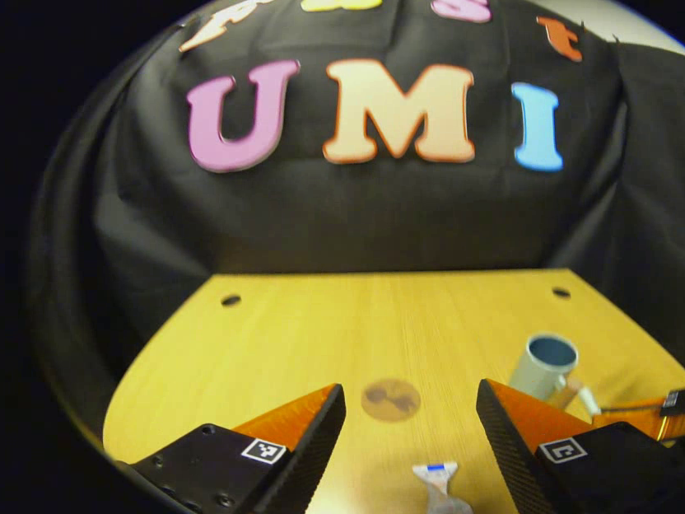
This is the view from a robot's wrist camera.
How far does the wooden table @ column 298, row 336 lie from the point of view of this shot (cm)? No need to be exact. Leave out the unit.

45

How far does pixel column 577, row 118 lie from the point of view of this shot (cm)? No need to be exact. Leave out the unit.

41

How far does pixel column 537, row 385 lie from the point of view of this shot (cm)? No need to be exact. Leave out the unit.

20

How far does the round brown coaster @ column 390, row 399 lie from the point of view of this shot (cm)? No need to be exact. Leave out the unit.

30

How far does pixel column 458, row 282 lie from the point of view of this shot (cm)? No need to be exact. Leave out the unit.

60

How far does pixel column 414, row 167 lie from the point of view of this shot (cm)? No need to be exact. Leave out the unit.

55

